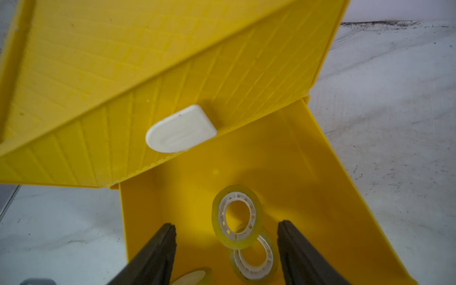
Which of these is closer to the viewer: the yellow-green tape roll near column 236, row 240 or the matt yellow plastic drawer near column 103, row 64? the matt yellow plastic drawer
